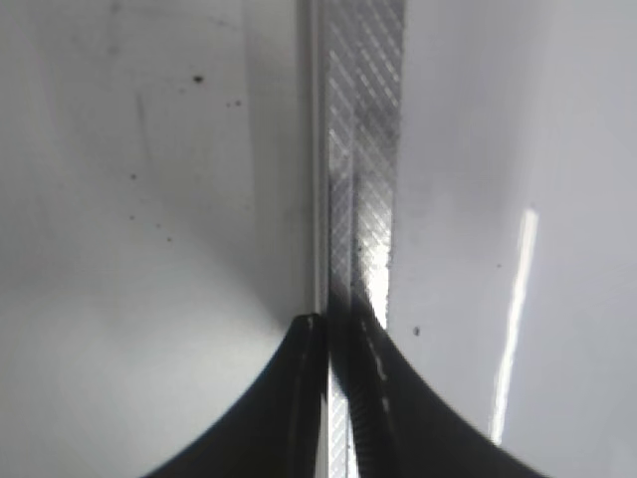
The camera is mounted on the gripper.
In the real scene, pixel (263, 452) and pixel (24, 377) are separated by 8.2 centimetres, point to point.
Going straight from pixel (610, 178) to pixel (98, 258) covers 12.7 centimetres.
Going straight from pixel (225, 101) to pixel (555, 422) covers 14.2 centimetres.
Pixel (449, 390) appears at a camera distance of 14.3 centimetres.
